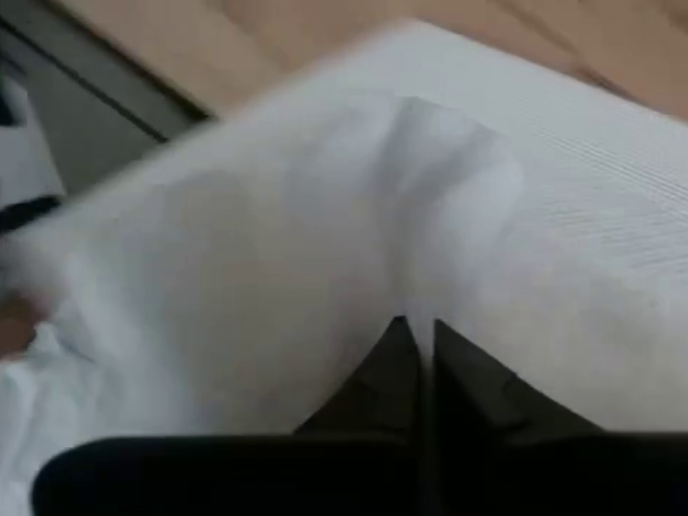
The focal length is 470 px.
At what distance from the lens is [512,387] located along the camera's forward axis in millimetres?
69

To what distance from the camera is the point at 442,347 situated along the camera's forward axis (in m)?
0.09

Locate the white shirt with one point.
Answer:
(414, 280)

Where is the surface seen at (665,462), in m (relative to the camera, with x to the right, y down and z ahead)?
(0.024, 0.015, 0.032)

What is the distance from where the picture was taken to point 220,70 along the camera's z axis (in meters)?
0.37

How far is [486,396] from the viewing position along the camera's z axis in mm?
67

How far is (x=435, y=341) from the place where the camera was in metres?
0.09

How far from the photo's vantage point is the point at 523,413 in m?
0.06

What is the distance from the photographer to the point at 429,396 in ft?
0.29

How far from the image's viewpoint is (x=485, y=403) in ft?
0.21

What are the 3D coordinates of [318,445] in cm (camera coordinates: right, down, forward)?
(-0.2, 1.4, 3.5)

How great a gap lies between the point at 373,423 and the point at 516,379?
27 mm

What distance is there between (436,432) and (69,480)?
6.7 cm
